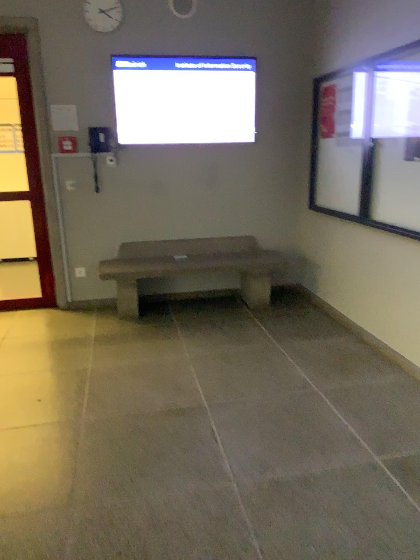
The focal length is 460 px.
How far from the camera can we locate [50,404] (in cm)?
272

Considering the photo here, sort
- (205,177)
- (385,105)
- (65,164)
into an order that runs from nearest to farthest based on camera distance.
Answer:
(385,105) < (65,164) < (205,177)

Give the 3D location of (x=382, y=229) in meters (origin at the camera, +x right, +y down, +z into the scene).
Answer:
(1.20, -0.31, 3.21)

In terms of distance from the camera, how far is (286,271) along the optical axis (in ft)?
15.5

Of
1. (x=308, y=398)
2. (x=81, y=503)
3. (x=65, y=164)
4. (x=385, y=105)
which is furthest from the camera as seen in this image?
(x=65, y=164)

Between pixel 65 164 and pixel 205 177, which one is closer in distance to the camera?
pixel 65 164

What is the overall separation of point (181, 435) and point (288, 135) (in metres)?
3.09

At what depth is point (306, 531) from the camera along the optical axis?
5.85ft

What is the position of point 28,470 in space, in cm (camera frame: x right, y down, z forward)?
(-84, 91, 216)

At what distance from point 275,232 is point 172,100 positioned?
1.58m

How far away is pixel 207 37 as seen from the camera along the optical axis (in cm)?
406

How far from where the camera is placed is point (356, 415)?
2.53 meters

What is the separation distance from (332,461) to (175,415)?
88 centimetres

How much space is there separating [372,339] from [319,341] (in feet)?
1.25

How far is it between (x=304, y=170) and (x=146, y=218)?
1.58 metres

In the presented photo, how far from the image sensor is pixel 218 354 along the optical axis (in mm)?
3363

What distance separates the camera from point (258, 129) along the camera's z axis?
434cm

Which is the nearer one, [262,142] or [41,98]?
[41,98]

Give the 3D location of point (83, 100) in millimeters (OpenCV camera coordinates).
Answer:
(-1084, -1491, 4000)

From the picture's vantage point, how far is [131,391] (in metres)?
2.86

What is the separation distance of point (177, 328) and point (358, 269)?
1531 mm

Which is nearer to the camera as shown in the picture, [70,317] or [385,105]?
[385,105]

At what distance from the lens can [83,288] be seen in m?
4.41
